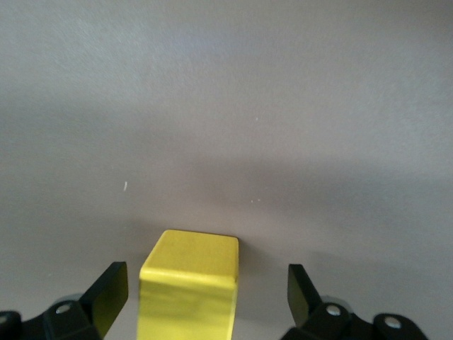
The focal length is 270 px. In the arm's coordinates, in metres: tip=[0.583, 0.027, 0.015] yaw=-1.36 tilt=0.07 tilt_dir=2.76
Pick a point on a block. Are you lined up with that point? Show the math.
Block: at (190, 284)
Spot straight below the gripper: (210, 270)
Offset right in the image ≈ -0.006 m
Offset up in the image ≈ 0.009 m, ignoring height (the point only appears below the landing spot because of the viewpoint)
Image right, in the arm's axes = (cos(yaw), sin(yaw)) = (cos(-1.36), sin(-1.36)) = (0.209, -0.978)
Image up, in the arm's axes = (-sin(yaw), cos(yaw)) = (0.978, 0.209)
Move = offset right × image right + offset up × image up = -0.006 × (0.209, -0.978) + 0.009 × (0.978, 0.209) = (0.008, 0.008) m
Goal = tip + move = (0.583, 0.027) + (0.008, 0.008) = (0.591, 0.035) m
Distance to move = √(0.008² + 0.008²) = 0.011 m
Lined up (within 0.02 m)? 0.011 < 0.02, so yes
